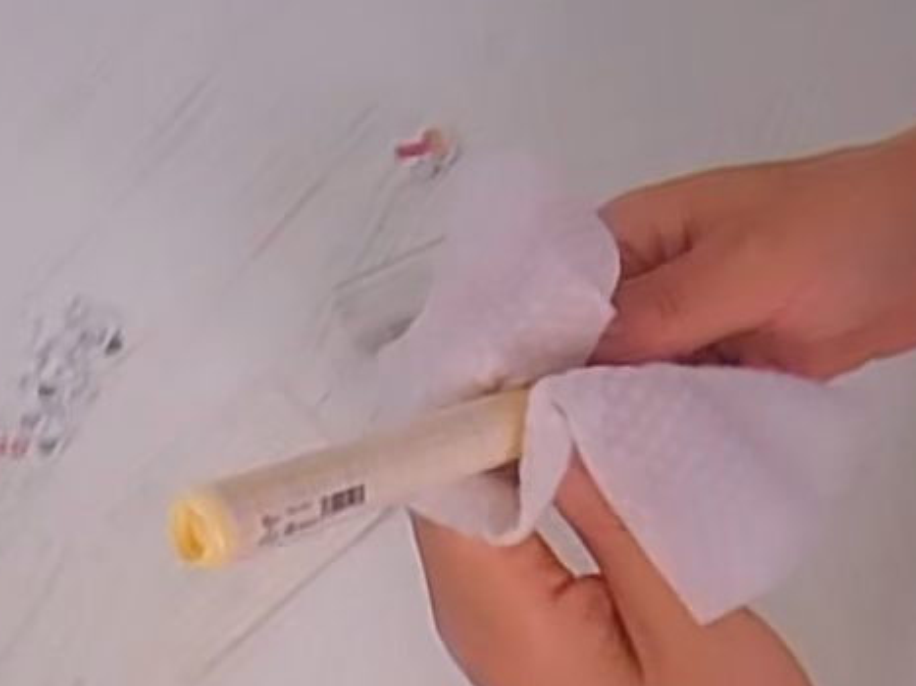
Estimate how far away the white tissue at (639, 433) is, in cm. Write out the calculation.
Edge pixels: (418, 312), (823, 521)
Actual size ≈ 8.3 cm
Size in pixels = √((823 - 418)² + (521 - 312)²) = 456 px
Focal length ≈ 1260 px
Depth = focal length · actual size / size in pixels = 1260 · 8.3 / 456 = 22.9 cm
